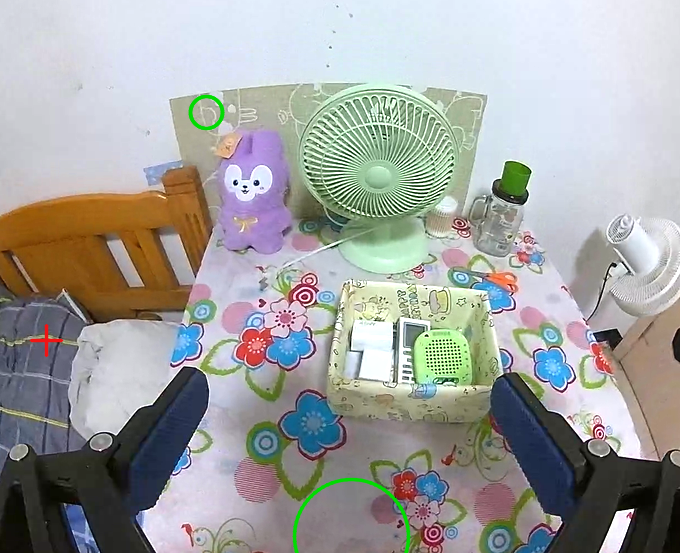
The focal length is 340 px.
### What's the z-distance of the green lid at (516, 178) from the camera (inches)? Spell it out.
twenty inches

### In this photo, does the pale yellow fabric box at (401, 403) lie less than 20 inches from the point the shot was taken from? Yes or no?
yes

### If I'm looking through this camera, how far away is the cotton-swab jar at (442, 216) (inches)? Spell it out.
twenty-five inches

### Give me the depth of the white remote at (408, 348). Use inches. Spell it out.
seventeen inches

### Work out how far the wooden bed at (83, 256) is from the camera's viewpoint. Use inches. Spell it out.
twenty-eight inches

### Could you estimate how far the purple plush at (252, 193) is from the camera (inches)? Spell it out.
twenty-two inches

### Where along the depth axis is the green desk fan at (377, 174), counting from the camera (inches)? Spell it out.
sixteen inches

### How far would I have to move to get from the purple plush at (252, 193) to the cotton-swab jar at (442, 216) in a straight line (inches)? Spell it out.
fourteen inches

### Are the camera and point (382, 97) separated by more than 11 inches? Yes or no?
yes

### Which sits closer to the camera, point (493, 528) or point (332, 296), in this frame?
point (493, 528)

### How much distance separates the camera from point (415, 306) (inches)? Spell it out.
eighteen inches

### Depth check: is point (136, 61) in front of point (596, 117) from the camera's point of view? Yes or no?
yes

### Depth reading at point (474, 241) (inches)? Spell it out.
twenty-six inches

